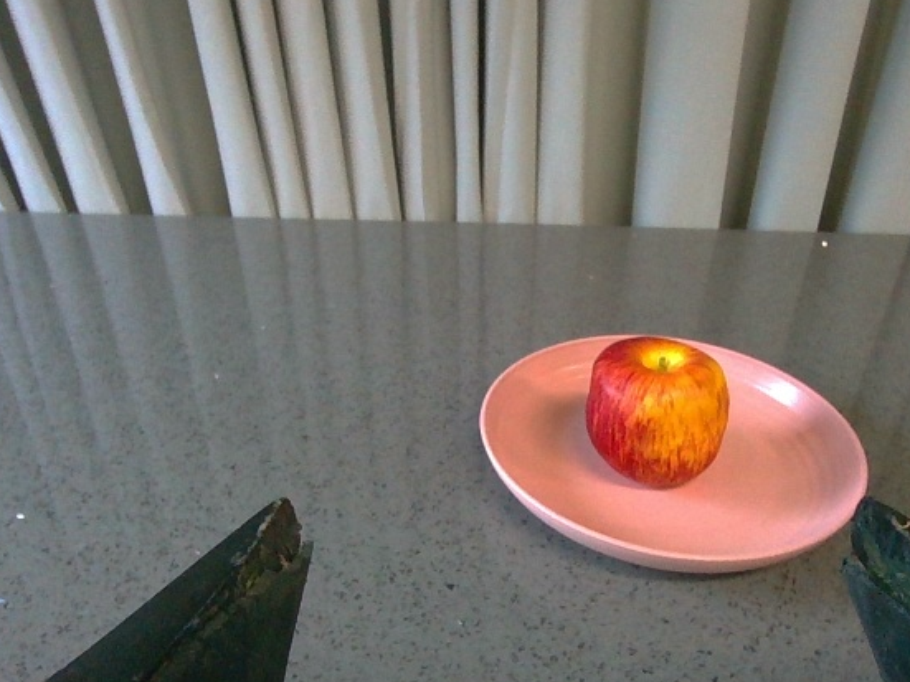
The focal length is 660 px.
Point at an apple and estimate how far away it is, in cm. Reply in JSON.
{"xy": [658, 402], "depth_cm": 29.6}
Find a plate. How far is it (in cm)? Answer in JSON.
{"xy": [786, 483], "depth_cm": 33.0}
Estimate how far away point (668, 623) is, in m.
0.264
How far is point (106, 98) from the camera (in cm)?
68.7
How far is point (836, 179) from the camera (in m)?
0.709
